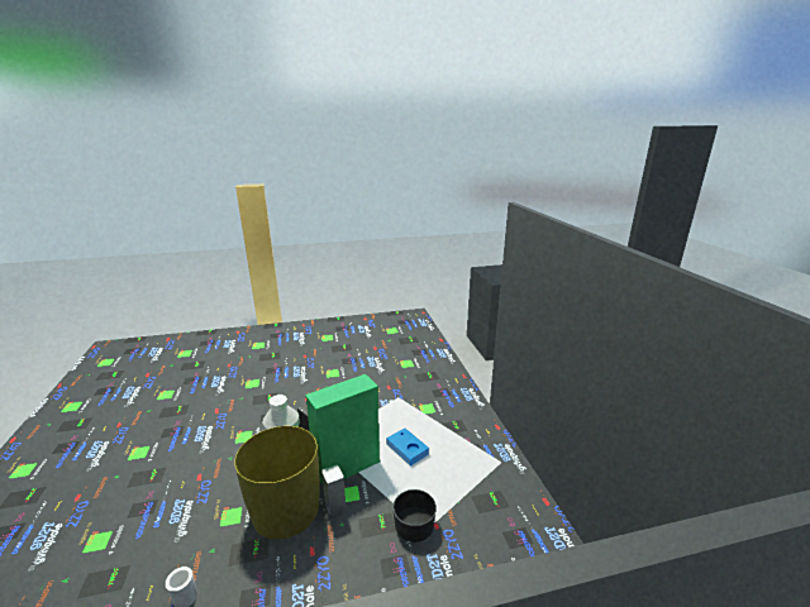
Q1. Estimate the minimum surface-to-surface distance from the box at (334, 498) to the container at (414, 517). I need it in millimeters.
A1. 82

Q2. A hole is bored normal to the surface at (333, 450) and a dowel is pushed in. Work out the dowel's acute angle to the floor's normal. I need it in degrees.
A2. 90

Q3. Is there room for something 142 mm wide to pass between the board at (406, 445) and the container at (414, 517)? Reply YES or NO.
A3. NO

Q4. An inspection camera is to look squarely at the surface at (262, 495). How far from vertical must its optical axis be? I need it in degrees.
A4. 89

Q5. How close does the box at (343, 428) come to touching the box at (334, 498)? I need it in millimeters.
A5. 35

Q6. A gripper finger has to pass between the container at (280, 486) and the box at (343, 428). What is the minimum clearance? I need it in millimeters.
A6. 11

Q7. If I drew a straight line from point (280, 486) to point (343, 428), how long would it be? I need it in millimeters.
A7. 151

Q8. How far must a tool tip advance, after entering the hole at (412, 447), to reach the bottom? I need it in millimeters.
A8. 8

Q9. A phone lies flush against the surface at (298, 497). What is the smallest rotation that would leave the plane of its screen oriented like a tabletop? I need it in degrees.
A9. 88

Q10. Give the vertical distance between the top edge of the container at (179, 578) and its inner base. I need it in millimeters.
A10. 38

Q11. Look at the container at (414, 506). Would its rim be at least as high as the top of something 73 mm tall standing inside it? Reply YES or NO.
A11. NO

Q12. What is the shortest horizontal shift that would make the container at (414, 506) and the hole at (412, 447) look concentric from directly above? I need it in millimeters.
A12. 159

